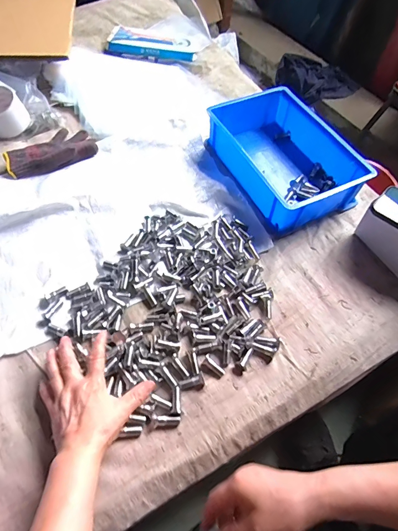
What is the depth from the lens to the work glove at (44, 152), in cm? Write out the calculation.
Edges: (0, 175), (94, 139)
True size across the line of sight ≈ 20.2 cm
Size in pixels = √((94 − 0)² + (175 − 139)²) = 101 px
Focal length ≈ 350 px
Distance = focal length × true size ÷ size in pixels = 350 × 20.2 ÷ 101 = 70.0 cm
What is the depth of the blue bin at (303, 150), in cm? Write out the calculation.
Edges: (247, 96), (331, 213)
True size across the line of sight ≈ 28.3 cm
Size in pixels = √((331 − 247)² + (213 − 96)²) = 144 px
Distance = focal length × true size ÷ size in pixels = 350 × 28.3 ÷ 144 = 68.8 cm
